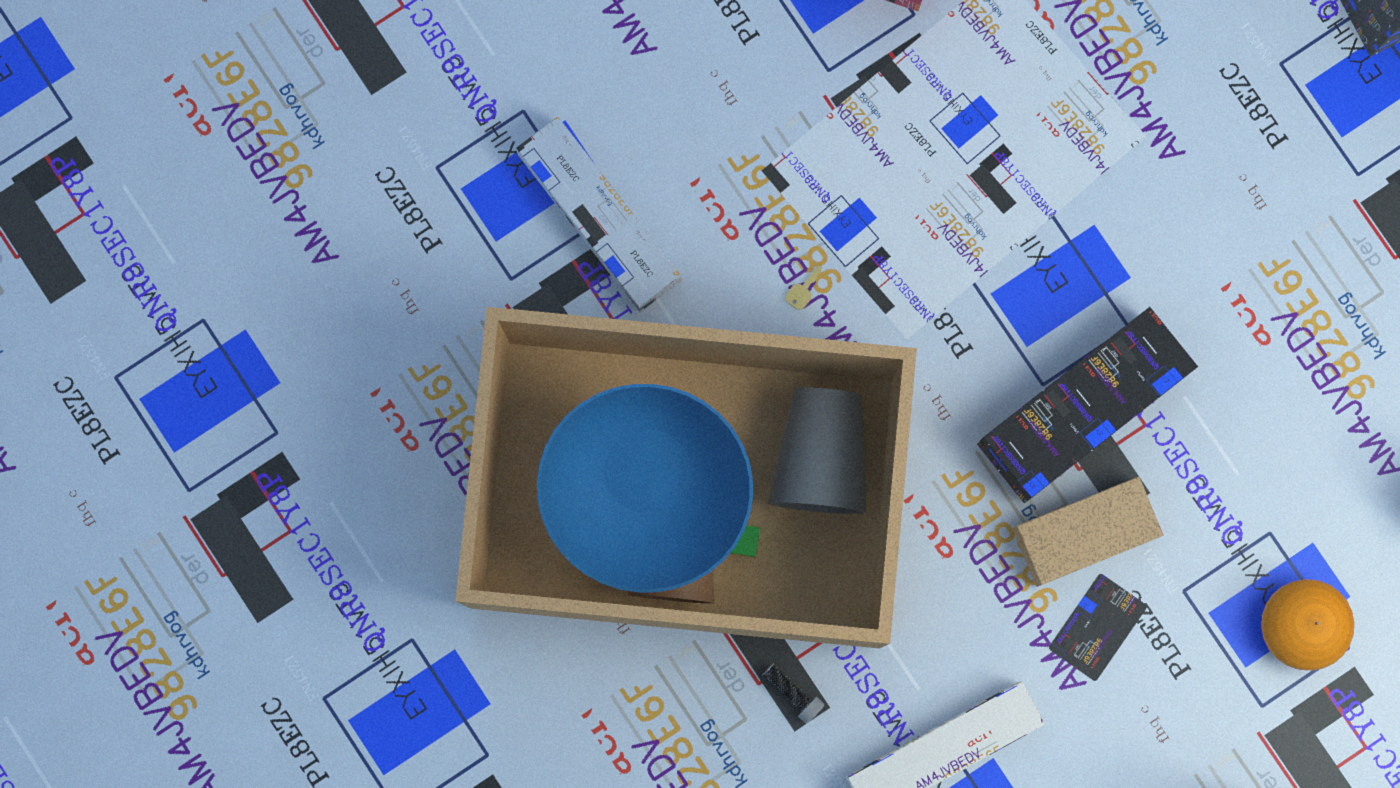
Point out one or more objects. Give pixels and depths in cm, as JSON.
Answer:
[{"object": "card", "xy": [1097, 627], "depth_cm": 283.5}]

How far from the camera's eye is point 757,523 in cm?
284.5

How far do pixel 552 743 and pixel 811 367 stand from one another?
42.0 centimetres

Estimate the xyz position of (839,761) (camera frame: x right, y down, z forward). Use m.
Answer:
(0.128, 0.338, 2.824)

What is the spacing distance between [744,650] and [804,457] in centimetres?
19.9

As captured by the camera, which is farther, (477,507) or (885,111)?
(885,111)

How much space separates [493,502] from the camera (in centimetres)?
284.7

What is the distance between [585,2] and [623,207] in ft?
0.687

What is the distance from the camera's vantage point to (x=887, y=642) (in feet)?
8.747

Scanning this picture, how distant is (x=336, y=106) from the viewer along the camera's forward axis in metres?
2.891

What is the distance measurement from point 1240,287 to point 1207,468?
0.568ft

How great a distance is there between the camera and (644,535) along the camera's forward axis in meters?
2.772

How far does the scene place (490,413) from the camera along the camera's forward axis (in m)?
2.715

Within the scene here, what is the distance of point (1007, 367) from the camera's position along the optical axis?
2.862 meters

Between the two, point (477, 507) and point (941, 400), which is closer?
point (477, 507)

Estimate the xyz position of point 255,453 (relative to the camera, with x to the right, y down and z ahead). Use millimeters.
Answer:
(-414, 55, 2856)

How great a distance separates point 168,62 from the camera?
2.896m
